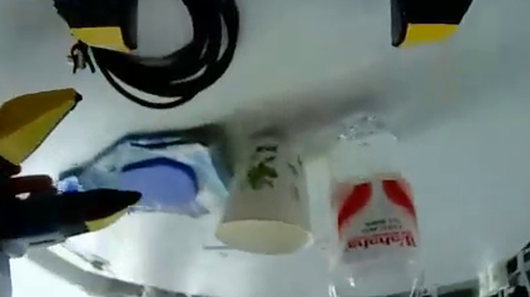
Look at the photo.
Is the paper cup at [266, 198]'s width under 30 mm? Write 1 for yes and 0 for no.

0

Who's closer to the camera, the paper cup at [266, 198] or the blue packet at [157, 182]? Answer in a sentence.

The paper cup is closer.

